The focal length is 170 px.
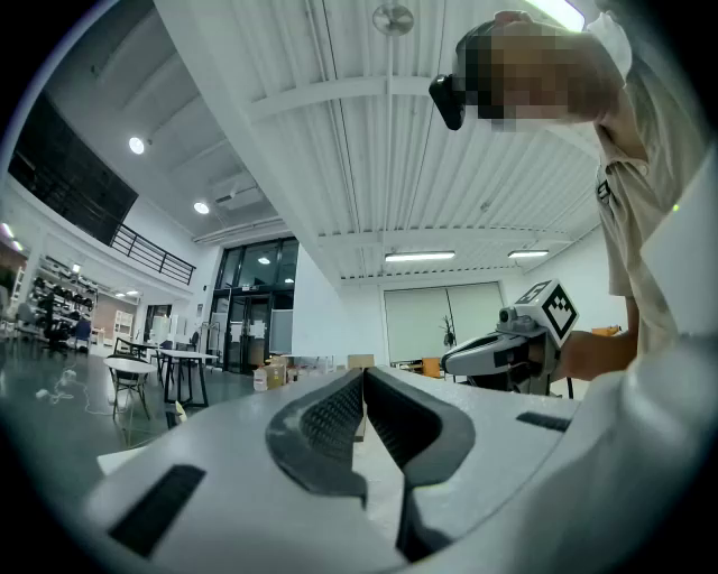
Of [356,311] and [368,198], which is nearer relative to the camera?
[368,198]

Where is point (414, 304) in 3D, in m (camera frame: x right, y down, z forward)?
(1.249, 0.461, 3.587)

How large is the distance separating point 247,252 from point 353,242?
4003 mm

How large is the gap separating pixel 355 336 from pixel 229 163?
4960 mm

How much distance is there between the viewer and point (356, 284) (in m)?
3.734

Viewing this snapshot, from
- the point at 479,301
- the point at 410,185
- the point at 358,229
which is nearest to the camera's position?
the point at 410,185

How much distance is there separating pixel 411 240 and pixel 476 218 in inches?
38.02

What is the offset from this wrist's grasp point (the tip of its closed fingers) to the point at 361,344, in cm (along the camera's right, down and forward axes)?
(8.1, 121.0, 324.6)

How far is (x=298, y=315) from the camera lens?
362.0 centimetres

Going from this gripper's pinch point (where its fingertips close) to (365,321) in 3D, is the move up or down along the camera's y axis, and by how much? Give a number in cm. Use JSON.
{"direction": "down", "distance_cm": 74.5}

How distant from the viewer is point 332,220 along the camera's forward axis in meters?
2.003

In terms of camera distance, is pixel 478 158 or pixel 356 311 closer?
pixel 478 158

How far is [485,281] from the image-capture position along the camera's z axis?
354.8 centimetres

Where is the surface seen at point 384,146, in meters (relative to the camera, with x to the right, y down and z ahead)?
(0.216, -1.110, 1.140)

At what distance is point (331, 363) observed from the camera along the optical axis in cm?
324.6

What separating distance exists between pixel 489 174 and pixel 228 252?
20.915ft

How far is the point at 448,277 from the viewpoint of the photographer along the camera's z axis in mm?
3661

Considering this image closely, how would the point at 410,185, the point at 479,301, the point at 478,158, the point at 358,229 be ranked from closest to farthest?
the point at 478,158 < the point at 410,185 < the point at 358,229 < the point at 479,301

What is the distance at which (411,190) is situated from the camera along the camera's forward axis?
1629mm

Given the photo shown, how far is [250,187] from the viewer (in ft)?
11.384

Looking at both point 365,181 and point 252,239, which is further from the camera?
point 252,239

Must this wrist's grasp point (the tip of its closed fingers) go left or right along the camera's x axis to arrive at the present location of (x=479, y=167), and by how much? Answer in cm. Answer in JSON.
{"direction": "right", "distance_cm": 113.8}

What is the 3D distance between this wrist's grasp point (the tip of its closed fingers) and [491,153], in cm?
186.5

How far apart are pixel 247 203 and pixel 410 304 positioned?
492.7 cm

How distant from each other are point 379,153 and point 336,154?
0.368 metres

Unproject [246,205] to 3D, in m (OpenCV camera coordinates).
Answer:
(-3.155, -2.212, 4.061)

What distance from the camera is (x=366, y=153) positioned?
3.982 feet
